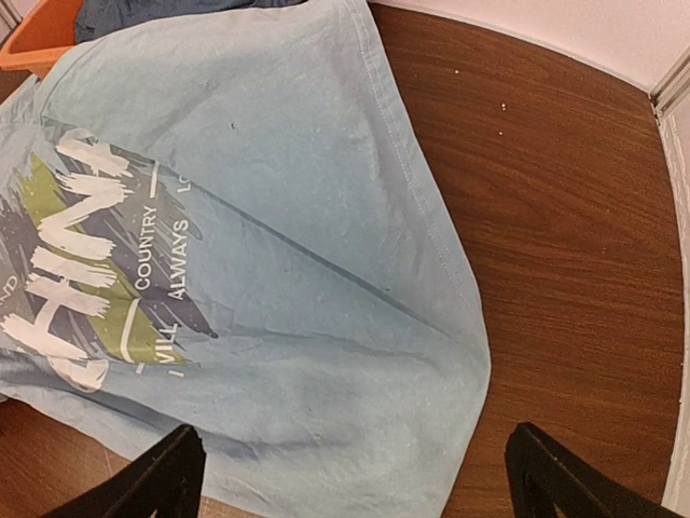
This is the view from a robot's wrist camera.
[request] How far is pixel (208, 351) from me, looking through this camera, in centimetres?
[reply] 22.2 centimetres.
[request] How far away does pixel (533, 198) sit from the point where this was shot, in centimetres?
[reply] 27.8 centimetres.
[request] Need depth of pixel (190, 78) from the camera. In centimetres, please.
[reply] 20.1 centimetres.
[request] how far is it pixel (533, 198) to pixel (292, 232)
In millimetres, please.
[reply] 198 millimetres.
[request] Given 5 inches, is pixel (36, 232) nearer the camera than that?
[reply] No.
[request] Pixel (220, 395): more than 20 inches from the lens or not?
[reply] No.
